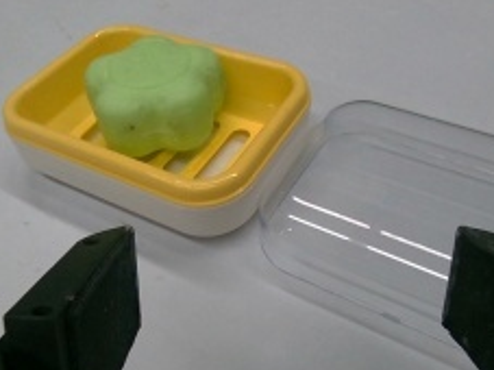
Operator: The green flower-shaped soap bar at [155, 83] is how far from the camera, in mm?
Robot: 205 mm
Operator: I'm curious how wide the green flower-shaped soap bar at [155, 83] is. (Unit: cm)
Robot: 5.9 cm
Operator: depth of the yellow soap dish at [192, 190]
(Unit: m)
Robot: 0.181 m
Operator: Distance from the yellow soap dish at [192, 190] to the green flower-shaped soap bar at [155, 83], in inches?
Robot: 2.3 in
